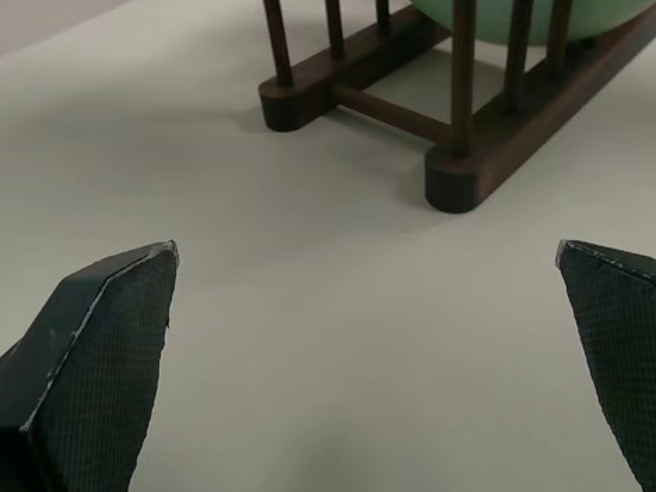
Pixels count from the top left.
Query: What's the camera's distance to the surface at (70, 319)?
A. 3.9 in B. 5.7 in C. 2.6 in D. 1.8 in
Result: C
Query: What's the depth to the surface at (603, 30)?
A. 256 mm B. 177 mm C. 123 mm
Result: A
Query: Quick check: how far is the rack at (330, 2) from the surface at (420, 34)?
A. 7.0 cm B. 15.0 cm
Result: A
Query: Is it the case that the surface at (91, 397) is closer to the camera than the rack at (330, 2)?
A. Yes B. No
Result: A
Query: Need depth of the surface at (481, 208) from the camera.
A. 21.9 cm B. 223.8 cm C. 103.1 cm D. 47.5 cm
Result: A
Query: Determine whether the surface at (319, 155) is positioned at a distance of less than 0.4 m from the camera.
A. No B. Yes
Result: B
